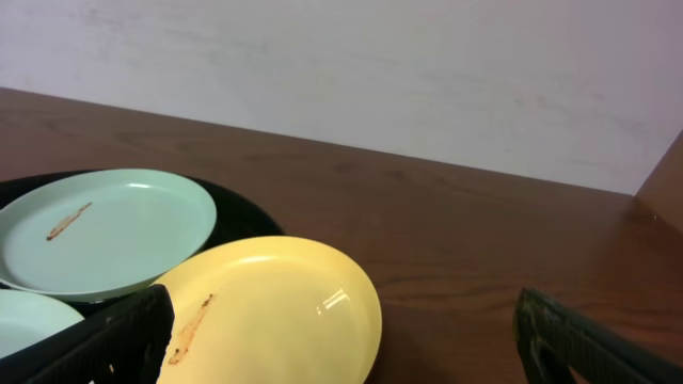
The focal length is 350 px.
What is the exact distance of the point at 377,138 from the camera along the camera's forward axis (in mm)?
607

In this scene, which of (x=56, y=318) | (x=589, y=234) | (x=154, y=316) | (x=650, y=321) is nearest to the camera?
(x=154, y=316)

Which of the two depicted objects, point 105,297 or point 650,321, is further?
point 650,321

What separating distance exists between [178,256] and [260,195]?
0.462ft

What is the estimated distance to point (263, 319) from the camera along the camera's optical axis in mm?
268

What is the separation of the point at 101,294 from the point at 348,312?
190mm

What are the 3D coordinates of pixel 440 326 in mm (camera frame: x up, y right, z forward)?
(-120, 90, 304)

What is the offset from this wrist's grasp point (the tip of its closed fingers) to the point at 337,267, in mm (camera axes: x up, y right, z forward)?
(-32, 0, 205)

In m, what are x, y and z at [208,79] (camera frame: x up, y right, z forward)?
(0.183, -0.214, 0.569)

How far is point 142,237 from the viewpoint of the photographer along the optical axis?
33.5cm

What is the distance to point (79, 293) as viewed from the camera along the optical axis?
10.18 inches

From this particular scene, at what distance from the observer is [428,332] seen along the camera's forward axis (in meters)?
0.298

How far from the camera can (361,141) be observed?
0.612 metres

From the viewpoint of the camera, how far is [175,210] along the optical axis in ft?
1.225

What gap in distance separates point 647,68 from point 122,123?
2.723ft

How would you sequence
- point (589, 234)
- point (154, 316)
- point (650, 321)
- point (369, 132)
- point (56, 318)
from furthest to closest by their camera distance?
point (369, 132)
point (589, 234)
point (650, 321)
point (56, 318)
point (154, 316)

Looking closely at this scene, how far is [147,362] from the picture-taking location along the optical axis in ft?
0.279

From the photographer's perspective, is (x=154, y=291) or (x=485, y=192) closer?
(x=154, y=291)

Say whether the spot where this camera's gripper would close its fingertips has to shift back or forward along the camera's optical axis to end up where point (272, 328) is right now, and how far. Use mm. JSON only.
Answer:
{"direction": "forward", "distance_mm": 168}

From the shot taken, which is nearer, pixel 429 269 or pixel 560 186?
pixel 429 269

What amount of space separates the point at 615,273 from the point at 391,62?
0.411 m

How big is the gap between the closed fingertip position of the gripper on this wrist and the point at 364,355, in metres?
0.169

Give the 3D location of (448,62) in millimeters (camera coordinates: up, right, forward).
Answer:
(200, 172, 539)

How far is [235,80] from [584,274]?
0.559 metres

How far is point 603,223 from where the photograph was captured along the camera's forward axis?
0.508m

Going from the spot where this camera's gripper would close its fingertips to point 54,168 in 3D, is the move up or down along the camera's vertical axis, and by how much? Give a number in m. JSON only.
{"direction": "up", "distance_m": 0.063}

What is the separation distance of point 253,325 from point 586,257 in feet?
1.342
